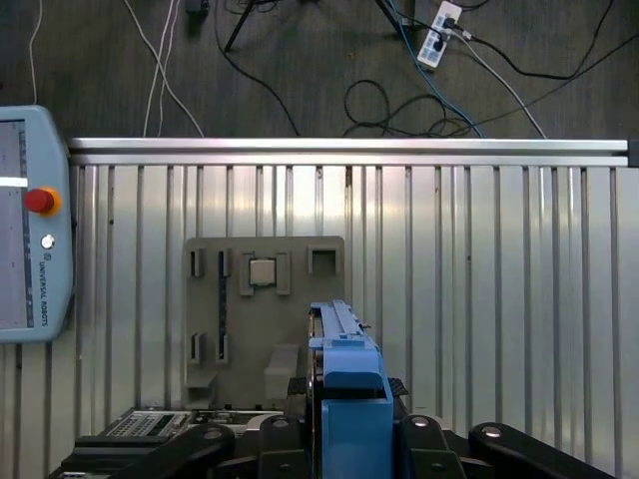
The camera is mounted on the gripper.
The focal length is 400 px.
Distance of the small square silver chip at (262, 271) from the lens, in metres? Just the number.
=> 0.509
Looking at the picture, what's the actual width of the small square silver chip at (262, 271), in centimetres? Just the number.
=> 3.2
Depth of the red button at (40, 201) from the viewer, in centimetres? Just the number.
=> 47.0
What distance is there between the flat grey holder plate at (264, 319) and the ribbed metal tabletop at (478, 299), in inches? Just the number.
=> 11.3
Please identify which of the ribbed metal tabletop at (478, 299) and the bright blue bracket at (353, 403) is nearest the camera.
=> bright blue bracket
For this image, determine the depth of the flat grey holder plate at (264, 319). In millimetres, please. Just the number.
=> 515
